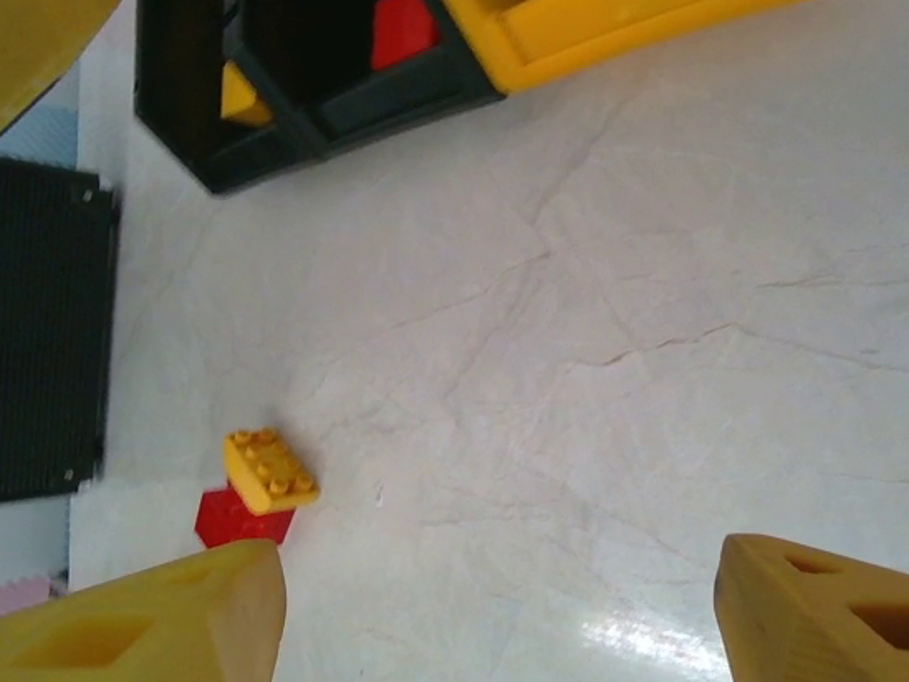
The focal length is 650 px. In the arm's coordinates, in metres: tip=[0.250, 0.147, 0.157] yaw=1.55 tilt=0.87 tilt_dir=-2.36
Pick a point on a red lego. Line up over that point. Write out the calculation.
Red lego: at (230, 518)
Spot straight below the gripper: (800, 471)
Error right in the picture ≈ -0.332 m
Error up in the picture ≈ -0.050 m
Picture right, in the arm's axes = (cos(yaw), sin(yaw)) = (cos(1.55), sin(1.55)) = (0.021, 1.000)
Picture up, in the arm's axes = (-sin(yaw), cos(yaw)) = (-1.000, 0.021)
Move = error right * picture right + error up * picture up = -0.332 * (0.021, 1.000) + (-0.050) * (-1.000, 0.021) = (0.043, -0.333) m
Target = tip + move = (0.250, 0.147) + (0.043, -0.333) = (0.293, -0.186) m
Distance to move = sqrt(0.043^2 + (-0.333)^2) = 0.336 m
Lined up before the move (within 0.02 m)? 0.336 >= 0.02, so no
